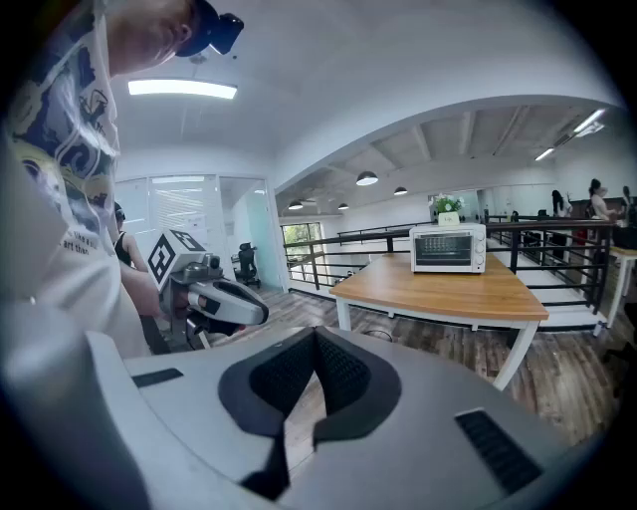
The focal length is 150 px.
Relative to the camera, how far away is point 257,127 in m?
2.32

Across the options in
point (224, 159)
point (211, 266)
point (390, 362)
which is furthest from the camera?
point (224, 159)

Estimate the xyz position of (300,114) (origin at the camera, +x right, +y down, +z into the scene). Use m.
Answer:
(-0.339, -2.469, 2.103)

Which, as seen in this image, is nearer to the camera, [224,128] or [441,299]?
[441,299]

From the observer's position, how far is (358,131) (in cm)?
159.7

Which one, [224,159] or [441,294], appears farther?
[224,159]

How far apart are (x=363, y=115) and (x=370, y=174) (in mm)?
1877

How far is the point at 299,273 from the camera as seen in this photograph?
3.26 m

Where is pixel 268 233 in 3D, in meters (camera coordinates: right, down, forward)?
(-1.064, -0.391, 3.031)

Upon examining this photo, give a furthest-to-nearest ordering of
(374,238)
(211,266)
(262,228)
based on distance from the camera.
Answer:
1. (262,228)
2. (374,238)
3. (211,266)

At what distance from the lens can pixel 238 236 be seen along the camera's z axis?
337.2 cm

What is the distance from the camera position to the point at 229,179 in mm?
2335

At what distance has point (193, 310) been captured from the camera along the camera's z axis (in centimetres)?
16.0

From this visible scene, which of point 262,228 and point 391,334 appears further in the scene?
point 262,228

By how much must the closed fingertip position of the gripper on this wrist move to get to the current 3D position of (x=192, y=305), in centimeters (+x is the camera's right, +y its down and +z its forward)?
(-15.4, 1.5, 4.5)

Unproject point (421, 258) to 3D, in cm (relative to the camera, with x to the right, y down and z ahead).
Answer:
(64.0, 3.9, 83.0)

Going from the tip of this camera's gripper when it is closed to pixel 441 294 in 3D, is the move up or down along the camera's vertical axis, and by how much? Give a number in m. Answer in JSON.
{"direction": "down", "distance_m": 0.141}

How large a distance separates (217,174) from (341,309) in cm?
280.6

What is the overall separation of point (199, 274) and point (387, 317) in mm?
2020

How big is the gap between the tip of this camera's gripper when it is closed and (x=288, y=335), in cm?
2.0

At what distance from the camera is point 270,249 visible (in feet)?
10.14

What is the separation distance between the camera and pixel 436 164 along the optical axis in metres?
4.21

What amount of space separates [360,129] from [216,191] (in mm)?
2398

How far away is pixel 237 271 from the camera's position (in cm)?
353.4

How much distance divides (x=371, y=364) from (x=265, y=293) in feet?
11.30

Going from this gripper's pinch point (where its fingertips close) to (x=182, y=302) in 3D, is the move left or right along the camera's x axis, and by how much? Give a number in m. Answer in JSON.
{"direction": "left", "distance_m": 0.168}

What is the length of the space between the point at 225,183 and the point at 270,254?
1670 millimetres
